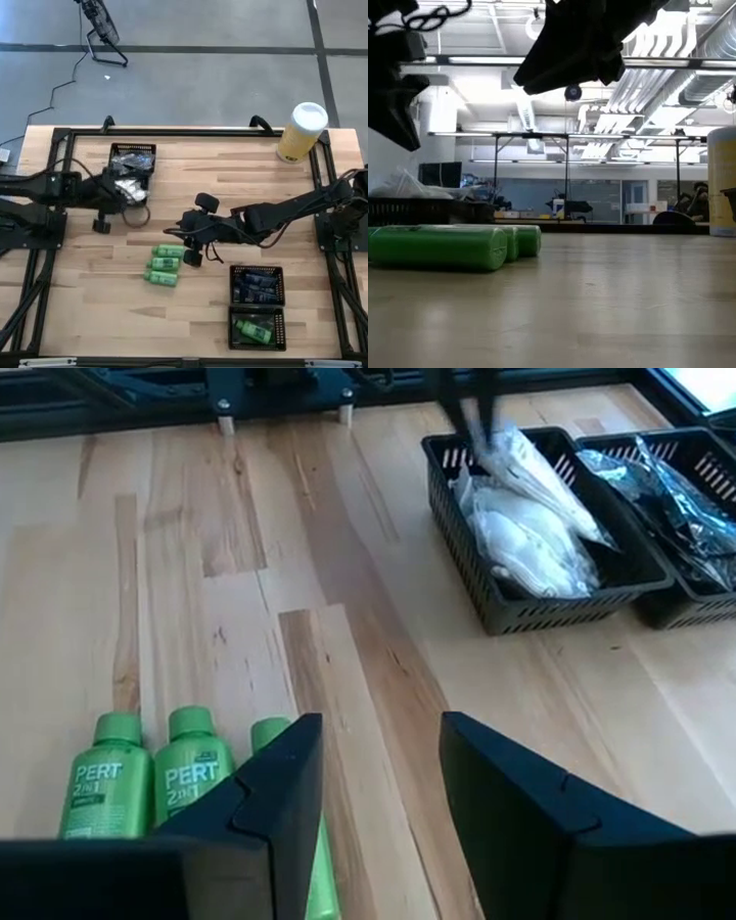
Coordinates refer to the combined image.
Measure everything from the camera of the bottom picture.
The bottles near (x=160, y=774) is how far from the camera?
23.5 cm
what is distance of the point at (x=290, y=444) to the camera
42.4 cm
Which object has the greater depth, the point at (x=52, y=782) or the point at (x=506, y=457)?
The point at (x=506, y=457)
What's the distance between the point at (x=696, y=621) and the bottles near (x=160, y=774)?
34.4 cm
